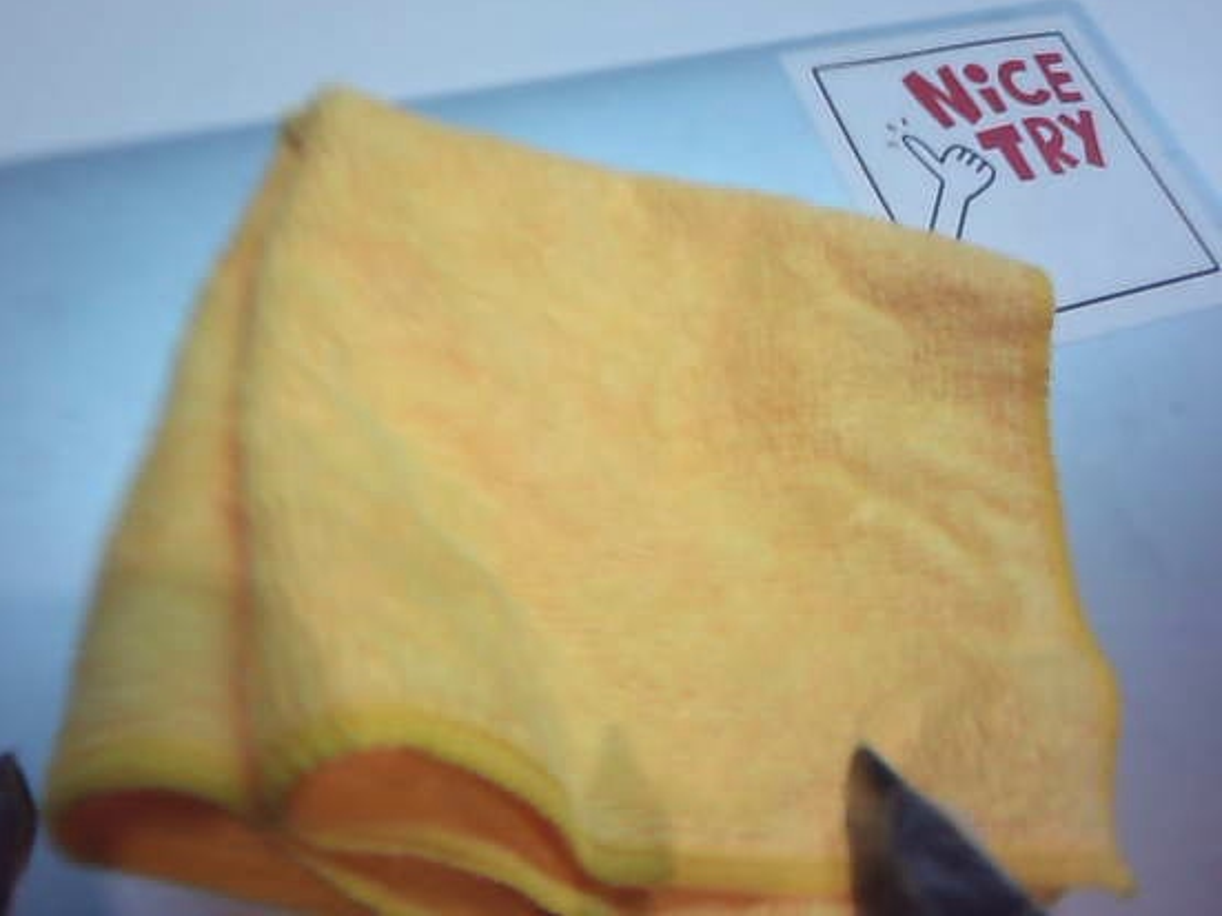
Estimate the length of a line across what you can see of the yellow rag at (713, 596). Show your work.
Actual size ≈ 18.3 cm
Endpoints: (147, 458), (1117, 696)
Size in pixels = √((1117 − 147)² + (696 − 458)²) = 999 px
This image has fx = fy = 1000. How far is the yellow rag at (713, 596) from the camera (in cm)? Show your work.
Distance from the camera = focal length × actual size / size in pixels = 1000 × 18.3 / 999 = 18.3 cm
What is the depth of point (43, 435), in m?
0.178
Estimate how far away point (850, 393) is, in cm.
20.2
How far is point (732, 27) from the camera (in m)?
0.274
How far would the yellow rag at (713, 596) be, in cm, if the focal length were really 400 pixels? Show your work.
Distance from the camera = focal length × actual size / size in pixels = 400 × 18.3 / 999 = 7.3 cm
